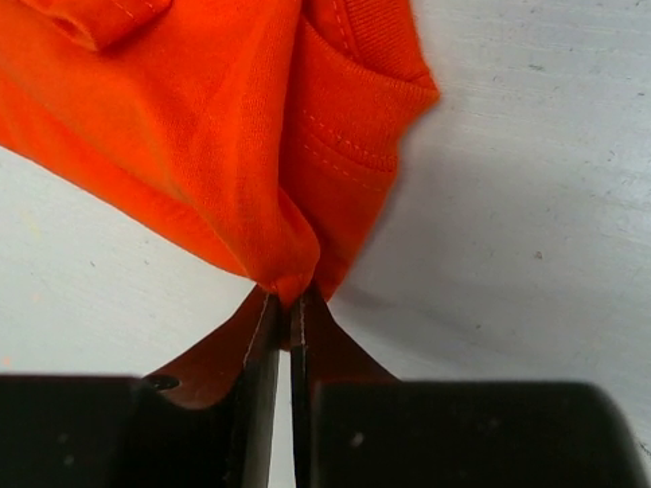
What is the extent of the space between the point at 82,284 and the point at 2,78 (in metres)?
0.084

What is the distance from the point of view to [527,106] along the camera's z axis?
11.9 cm

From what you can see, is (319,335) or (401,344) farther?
(401,344)

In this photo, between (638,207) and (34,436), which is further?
(638,207)

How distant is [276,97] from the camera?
12.2 centimetres

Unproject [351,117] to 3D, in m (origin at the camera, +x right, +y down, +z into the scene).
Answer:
(0.006, -0.031, 0.129)

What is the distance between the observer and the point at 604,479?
1.23 inches

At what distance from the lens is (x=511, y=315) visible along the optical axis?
141 mm

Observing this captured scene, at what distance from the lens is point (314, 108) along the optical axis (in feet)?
0.428

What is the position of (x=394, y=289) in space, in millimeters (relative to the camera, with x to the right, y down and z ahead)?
(20, 13, 153)

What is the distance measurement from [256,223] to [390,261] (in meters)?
0.042

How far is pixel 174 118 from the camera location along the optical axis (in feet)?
0.422

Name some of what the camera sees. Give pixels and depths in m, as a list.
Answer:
- cloth [217,101]: 0.125 m

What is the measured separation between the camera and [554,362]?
14.2 centimetres

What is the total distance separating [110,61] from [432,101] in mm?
84

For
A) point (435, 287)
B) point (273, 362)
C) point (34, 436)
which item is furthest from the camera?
point (435, 287)

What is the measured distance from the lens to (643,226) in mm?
119

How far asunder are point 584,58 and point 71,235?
183 millimetres
